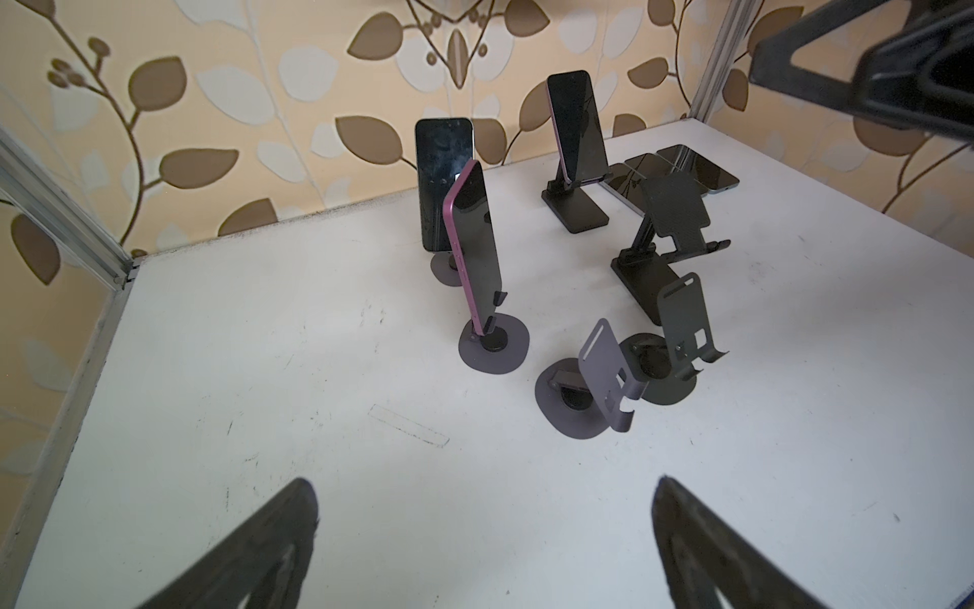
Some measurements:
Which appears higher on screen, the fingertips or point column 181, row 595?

the fingertips

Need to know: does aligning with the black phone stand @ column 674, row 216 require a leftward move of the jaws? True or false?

false

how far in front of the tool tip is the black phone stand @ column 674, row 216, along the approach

about 31.9 cm

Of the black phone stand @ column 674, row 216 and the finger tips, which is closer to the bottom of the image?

the finger tips

